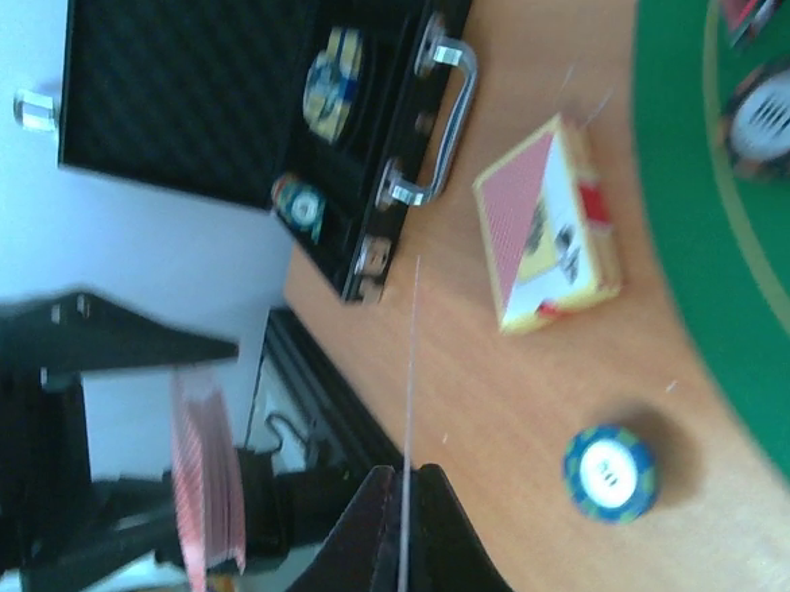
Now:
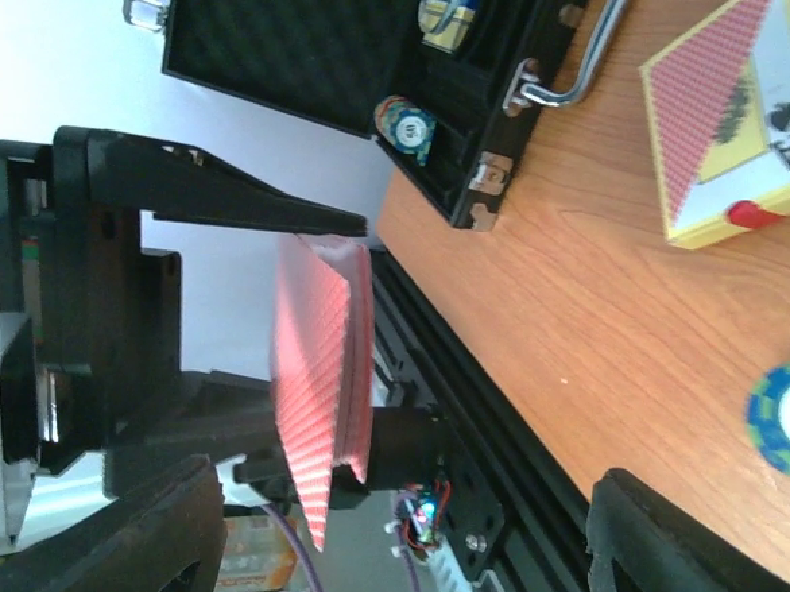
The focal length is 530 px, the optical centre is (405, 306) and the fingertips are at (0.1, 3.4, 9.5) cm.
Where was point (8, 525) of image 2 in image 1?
out of view
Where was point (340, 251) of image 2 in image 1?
[205, 393]
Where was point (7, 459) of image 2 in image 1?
out of view
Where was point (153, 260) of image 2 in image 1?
[54, 397]
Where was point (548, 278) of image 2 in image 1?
[426, 349]
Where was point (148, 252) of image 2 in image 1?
[50, 390]
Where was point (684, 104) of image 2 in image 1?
[505, 216]
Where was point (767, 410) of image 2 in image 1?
[573, 468]
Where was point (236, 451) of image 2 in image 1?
[144, 550]
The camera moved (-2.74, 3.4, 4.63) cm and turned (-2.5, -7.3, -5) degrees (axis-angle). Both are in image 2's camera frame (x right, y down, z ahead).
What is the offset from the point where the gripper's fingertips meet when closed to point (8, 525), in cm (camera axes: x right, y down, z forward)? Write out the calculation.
Match in image 1: out of view, so can't triangulate
Estimated depth ≈ 10.9 cm
Right of the camera ≈ -8.3 cm
Down from the camera ≈ 4.6 cm
Offset = (right, down, depth) - fingertips = (-8.3, 4.6, 10.9) - (0.1, 3.4, 9.5) = (-8.4, 1.2, 1.4) cm
Is that point where the fingertips would close? no
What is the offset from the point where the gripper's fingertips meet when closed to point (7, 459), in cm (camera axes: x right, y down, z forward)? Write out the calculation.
Match in image 1: out of view, so can't triangulate
Estimated depth ≈ 10.9 cm
Right of the camera = (x - centre x) · depth / focal length = (7 - 405) · 10.9 / 530 = -8.2 cm
Down from the camera = (y - centre y) · depth / focal length = (459 - 306) · 10.9 / 530 = 3.1 cm
Offset = (right, down, depth) - fingertips = (-8.2, 3.1, 10.9) - (0.1, 3.4, 9.5) = (-8.3, -0.3, 1.4) cm
Is that point where the fingertips would close? no
